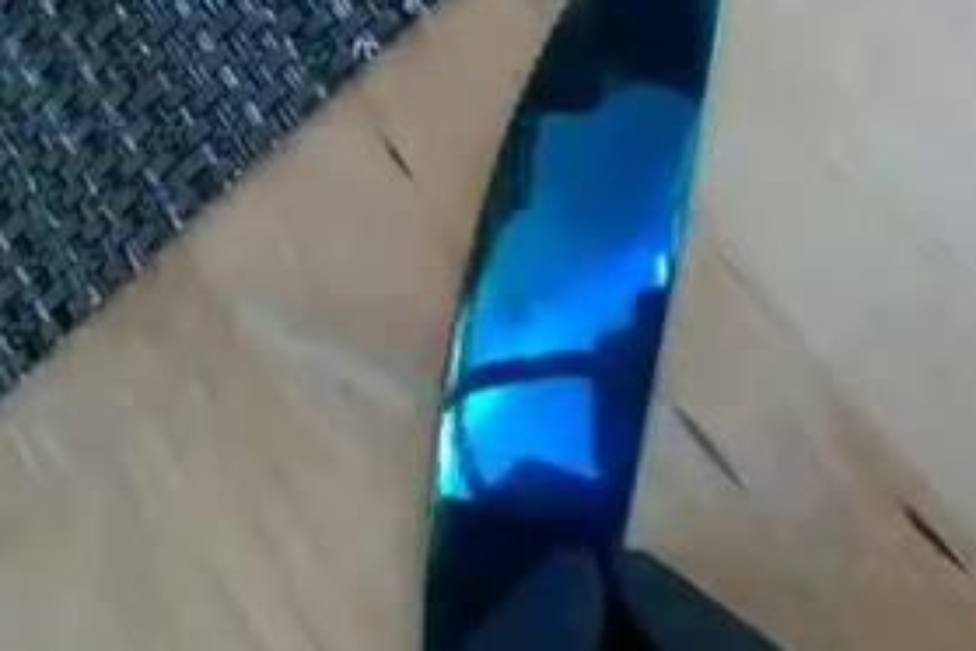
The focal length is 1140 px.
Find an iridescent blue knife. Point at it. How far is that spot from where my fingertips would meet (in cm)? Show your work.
Where the fingertips would meet: pixel (639, 618), depth ≈ 10.9 cm
Iridescent blue knife: pixel (582, 229), depth ≈ 11.2 cm
Forward = object depth − fingertip depth = 11.2 − 10.9 = 0.3 cm
Right of the fingertips ≈ -0.5 cm
Down from the fingertips ≈ -3.8 cm
Distance = √(forward² + right² + down²) = √(0.3² + (-0.5)² + (-3.8)²) = 3.8 cm
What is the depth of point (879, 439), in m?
0.108
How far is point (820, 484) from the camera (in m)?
0.109
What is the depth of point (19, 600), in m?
0.142
